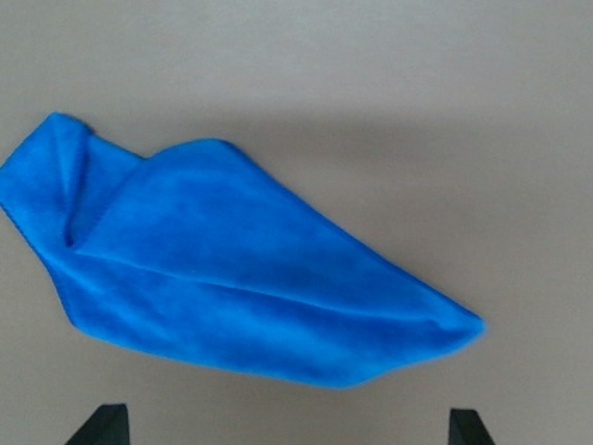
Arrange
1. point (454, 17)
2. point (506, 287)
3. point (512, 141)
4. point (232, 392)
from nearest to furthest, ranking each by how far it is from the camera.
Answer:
point (454, 17), point (512, 141), point (506, 287), point (232, 392)

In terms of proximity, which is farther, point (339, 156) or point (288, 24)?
point (339, 156)

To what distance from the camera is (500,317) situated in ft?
1.358

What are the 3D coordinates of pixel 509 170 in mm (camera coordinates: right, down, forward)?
(152, -37, 380)

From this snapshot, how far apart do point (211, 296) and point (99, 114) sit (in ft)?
0.491

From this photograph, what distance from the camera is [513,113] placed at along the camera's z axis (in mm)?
368

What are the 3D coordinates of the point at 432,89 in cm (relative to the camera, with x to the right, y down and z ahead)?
(9.2, -9.1, 36.5)

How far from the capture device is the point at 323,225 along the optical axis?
1.288 feet

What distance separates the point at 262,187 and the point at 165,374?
0.172 meters

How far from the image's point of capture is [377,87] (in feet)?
1.201

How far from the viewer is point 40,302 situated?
41.9cm

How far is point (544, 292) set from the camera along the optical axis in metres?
0.407

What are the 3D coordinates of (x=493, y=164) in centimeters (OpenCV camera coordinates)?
(14.1, -4.1, 37.9)

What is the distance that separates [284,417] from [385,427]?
3.30 inches

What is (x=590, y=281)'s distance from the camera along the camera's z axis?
1.323ft

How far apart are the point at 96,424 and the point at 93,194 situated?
0.896 ft

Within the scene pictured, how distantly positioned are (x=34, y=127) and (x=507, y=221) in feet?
1.116

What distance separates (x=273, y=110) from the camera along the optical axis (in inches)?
14.68

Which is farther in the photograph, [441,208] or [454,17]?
[441,208]

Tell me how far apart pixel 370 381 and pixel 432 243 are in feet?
0.405

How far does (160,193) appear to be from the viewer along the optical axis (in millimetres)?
383

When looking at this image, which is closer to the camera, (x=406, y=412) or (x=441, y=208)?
(x=441, y=208)

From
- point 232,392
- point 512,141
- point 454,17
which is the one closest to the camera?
point 454,17
